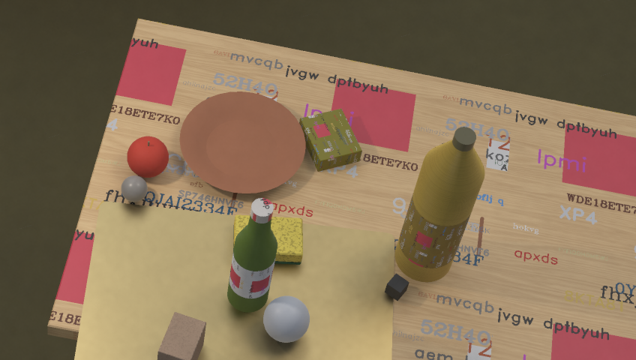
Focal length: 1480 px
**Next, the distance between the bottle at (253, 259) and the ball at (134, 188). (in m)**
0.3 m

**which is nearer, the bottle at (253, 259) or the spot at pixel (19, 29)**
the bottle at (253, 259)

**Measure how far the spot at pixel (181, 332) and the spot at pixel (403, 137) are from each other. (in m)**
0.5 m

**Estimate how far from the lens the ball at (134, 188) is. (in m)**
2.2 m

